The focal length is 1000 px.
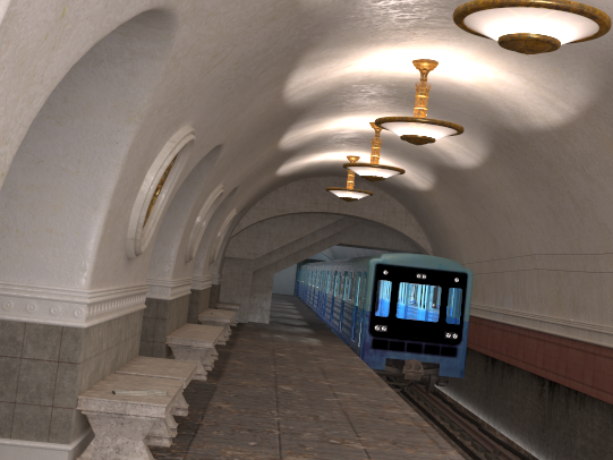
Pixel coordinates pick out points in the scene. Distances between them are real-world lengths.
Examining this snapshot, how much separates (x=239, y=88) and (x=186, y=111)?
4.51 feet

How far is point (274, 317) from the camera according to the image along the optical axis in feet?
104

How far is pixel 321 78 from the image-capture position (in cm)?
1151

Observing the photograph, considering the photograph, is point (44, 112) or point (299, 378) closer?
point (44, 112)

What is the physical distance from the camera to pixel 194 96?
7862 millimetres

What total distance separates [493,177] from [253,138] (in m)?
4.53

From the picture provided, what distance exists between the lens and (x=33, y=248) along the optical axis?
22.6 feet

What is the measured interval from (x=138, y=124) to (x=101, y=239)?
0.89 m

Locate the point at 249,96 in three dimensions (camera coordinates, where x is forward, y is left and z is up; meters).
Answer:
(10.14, 0.57, 1.35)

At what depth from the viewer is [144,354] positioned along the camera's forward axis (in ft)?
42.1

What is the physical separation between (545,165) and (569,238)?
130 centimetres

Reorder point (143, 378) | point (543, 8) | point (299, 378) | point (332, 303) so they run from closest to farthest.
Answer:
point (543, 8) < point (143, 378) < point (299, 378) < point (332, 303)

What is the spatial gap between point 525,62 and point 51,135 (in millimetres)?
5439

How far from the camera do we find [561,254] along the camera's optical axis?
47.8 ft

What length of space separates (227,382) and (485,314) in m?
8.24

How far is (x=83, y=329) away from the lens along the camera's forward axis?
6.89 metres

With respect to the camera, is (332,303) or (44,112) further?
(332,303)

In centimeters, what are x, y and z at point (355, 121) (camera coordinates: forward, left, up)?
(1598, -78, 173)

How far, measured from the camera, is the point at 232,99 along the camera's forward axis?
949cm

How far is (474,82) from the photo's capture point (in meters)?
11.8

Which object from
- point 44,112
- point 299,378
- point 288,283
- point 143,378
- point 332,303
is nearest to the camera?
point 44,112

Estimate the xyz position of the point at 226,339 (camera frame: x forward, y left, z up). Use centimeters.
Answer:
(2015, 160, -217)

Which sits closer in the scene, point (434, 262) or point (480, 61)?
point (480, 61)
